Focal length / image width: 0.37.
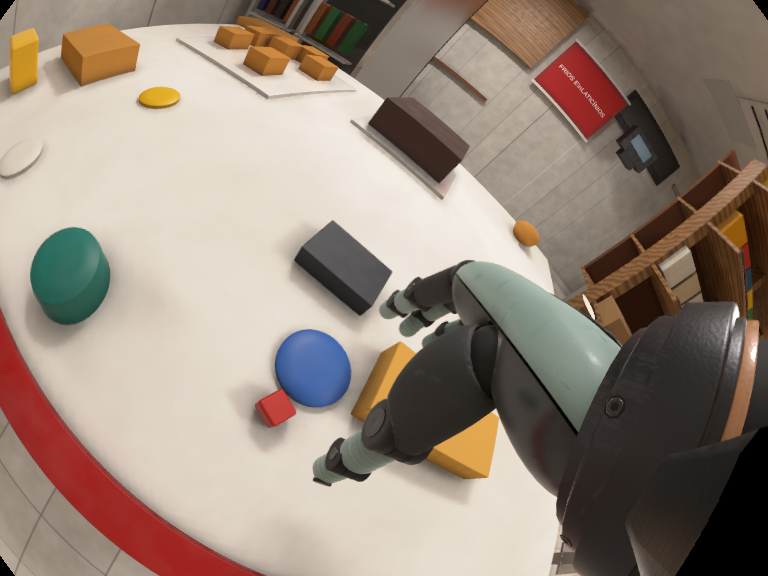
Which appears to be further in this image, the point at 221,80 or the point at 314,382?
the point at 221,80

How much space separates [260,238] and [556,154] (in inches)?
161.26

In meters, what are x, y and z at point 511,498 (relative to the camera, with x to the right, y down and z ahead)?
(0.242, 0.400, 0.393)

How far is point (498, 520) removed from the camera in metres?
0.351

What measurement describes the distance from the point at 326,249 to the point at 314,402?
0.212m

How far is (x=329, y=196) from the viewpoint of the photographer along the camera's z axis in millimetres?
522

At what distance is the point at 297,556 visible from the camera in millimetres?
194

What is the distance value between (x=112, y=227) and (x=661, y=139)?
4919 mm

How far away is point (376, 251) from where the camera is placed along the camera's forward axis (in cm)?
51.9

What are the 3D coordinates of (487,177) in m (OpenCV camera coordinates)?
(1.496, -1.597, 3.679)

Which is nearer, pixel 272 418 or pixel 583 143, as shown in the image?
pixel 272 418

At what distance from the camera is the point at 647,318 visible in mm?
1422

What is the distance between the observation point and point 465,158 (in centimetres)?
363.2

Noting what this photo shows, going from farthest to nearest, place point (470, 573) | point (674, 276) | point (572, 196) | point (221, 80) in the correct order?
point (572, 196), point (674, 276), point (221, 80), point (470, 573)

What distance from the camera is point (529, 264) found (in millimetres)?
1051

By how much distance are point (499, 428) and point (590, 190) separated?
4167 mm

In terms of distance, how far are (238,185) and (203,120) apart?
0.706 ft

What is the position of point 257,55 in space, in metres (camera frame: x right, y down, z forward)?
(-0.373, -0.686, 0.573)

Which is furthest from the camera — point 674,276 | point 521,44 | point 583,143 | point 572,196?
point 572,196

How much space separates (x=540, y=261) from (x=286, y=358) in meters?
1.247

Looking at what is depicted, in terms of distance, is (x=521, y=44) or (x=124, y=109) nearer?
(x=124, y=109)

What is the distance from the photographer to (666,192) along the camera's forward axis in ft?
8.220

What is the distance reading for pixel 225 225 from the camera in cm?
35.6
